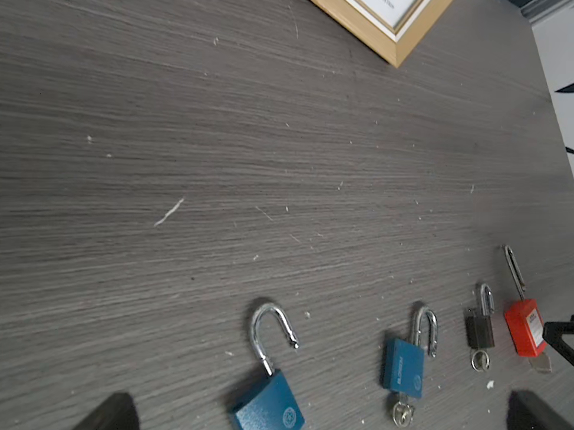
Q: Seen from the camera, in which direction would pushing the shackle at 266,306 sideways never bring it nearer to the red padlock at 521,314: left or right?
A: left
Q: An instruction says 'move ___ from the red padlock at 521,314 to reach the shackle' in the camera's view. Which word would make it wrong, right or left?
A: right
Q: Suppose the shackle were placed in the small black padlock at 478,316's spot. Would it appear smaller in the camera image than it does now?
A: yes
